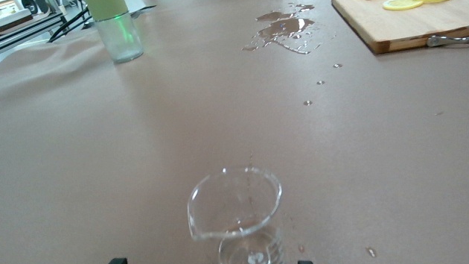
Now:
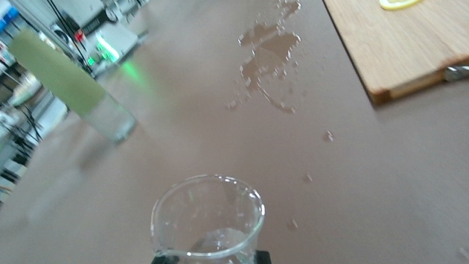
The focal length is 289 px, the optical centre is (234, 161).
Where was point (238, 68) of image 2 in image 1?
[254, 31]
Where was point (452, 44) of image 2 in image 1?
[435, 26]
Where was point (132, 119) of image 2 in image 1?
[139, 48]
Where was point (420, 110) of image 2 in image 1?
[409, 58]
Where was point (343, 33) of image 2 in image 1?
[353, 16]
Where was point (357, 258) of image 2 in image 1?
[363, 117]
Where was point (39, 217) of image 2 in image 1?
[6, 103]
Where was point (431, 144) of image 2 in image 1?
[417, 71]
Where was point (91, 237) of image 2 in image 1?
[83, 113]
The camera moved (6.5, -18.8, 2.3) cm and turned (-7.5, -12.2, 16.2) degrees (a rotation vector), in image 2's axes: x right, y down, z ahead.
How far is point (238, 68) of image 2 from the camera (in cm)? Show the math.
In image 1: (254, 31)
Lens distortion: small
Corrected for the turn = (254, 31) rotated by (7.5, 12.2, -16.2) degrees = (273, -31)
Parallax in y = -31 − 68 = -99 px
Pixels from centre = -31 − 161 = -192 px
Depth = (focal length × move down − pixels from centre × move ahead) / parallax = (289 × (-18.8) − (-192) × 2.3) / (-99) = (-5433.2 − (-441.6)) / (-99) = -4991.6 / (-99) = 50.4 cm
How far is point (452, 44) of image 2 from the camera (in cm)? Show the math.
In image 1: (435, 26)
Lens distortion: small
Corrected for the turn = (435, 26) rotated by (7.5, 12.2, -16.2) degrees = (501, -135)
Parallax in y = -135 − 44 = -179 px
Pixels from centre = -135 − 161 = -296 px
Depth = (focal length × move down − pixels from centre × move ahead) / parallax = (289 × (-18.8) − (-296) × 2.3) / (-179) = (-5433.2 − (-680.8)) / (-179) = -4752.4 / (-179) = 26.5 cm
